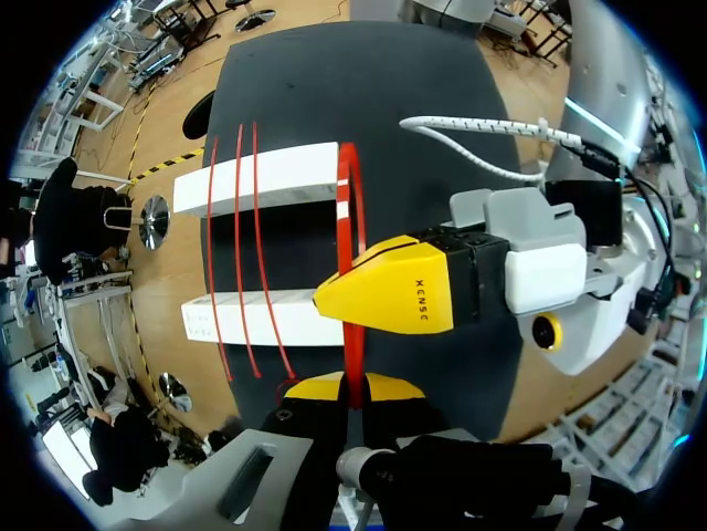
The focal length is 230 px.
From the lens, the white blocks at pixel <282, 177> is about 285 millimeters away.
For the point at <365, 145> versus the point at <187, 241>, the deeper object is the point at <187, 241>.
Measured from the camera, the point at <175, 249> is 1157 millimeters away.
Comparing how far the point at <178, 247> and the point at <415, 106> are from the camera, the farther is the point at <178, 247>.
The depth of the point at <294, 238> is 403 millimeters.
